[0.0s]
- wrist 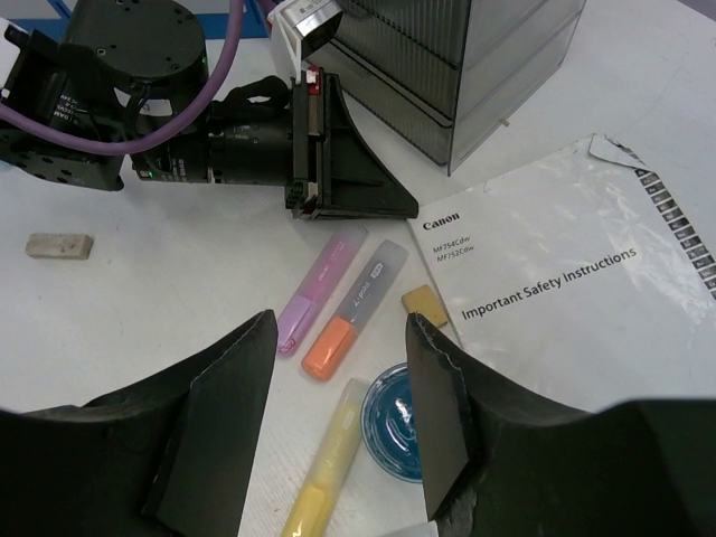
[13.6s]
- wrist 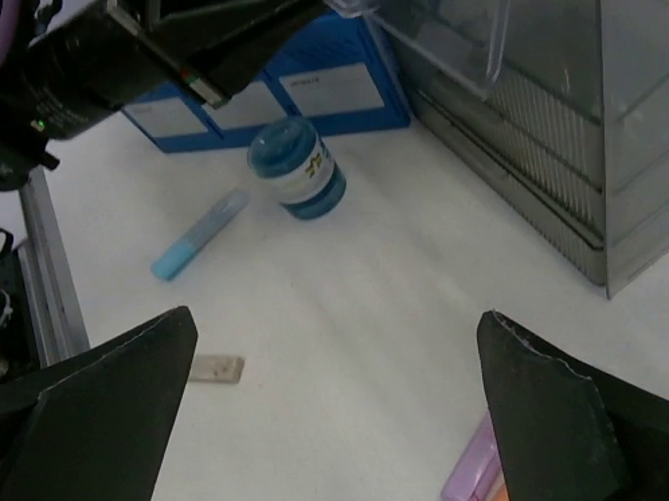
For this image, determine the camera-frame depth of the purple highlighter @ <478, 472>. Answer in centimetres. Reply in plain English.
Maybe 30.2cm.
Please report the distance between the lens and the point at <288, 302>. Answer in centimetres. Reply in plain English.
It's roughly 45.0cm from the lens.
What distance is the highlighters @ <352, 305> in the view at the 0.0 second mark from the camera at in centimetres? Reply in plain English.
That's 33.0cm.
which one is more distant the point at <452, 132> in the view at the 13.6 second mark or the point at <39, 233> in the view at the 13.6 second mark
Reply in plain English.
The point at <39, 233> in the view at the 13.6 second mark sits farther back.
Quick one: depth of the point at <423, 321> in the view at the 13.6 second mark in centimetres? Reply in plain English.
Depth: 38.6cm.
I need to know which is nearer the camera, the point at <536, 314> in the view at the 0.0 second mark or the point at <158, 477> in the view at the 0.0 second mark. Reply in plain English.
I'd say the point at <158, 477> in the view at the 0.0 second mark.
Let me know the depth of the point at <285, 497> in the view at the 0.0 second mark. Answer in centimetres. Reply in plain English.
Somewhere near 29.6cm.
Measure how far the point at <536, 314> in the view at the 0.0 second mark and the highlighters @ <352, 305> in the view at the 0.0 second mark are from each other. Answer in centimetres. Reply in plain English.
13.5cm
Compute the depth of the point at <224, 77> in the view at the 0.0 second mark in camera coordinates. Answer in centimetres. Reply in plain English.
24.5cm, roughly.
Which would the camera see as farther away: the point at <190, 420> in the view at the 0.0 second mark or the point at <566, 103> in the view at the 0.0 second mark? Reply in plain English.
The point at <566, 103> in the view at the 0.0 second mark, it's more distant.
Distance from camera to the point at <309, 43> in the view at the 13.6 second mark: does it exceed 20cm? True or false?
true
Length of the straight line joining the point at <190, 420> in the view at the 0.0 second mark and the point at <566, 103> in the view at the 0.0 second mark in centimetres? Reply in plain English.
They're about 41.8cm apart.
